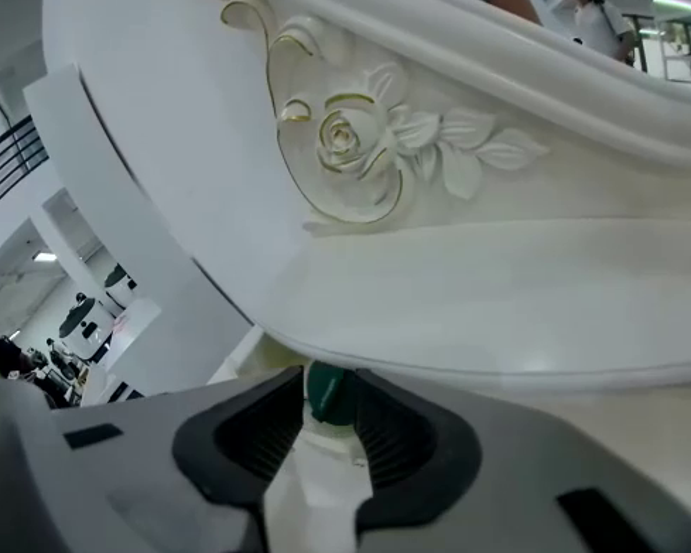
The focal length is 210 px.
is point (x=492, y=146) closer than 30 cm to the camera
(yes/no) Yes.
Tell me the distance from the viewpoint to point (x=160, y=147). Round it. 35 cm.
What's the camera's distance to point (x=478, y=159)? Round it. 12 cm.
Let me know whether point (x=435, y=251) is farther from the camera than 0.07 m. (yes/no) Yes.
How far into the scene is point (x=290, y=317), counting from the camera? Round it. 17 cm.
